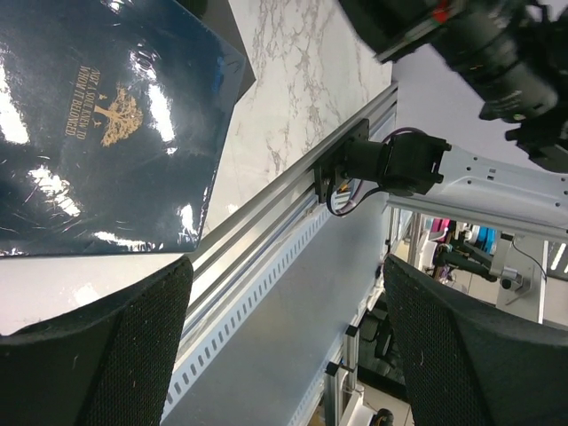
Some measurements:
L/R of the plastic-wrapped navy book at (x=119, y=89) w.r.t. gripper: Left.
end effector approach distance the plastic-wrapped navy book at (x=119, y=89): 8.3 centimeters.
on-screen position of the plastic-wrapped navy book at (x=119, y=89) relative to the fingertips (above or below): Above.
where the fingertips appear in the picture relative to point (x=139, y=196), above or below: Below.
